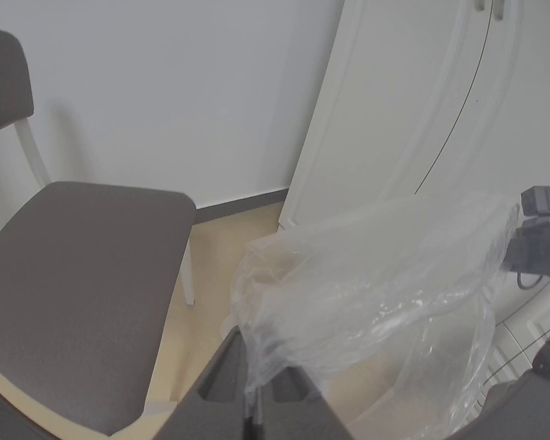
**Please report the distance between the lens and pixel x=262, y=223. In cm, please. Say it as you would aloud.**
one hundred three centimetres

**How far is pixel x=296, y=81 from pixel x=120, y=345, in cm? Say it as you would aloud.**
ninety-five centimetres

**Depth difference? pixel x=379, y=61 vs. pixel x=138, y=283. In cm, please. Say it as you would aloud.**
twenty centimetres

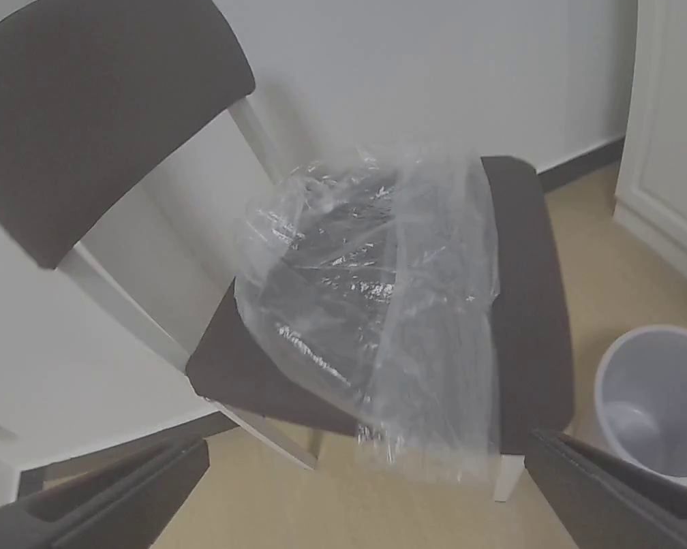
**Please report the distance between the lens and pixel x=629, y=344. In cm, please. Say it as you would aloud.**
forty-one centimetres

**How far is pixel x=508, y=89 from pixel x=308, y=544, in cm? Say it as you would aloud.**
one hundred eight centimetres

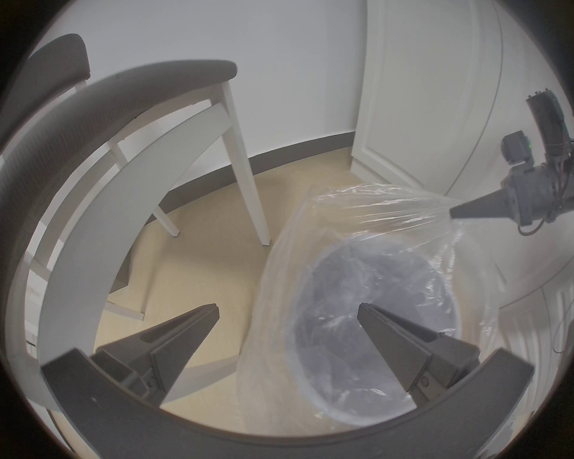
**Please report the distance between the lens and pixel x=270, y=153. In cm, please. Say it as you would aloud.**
sixty-six centimetres

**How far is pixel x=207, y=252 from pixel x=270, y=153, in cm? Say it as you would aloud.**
fifty centimetres

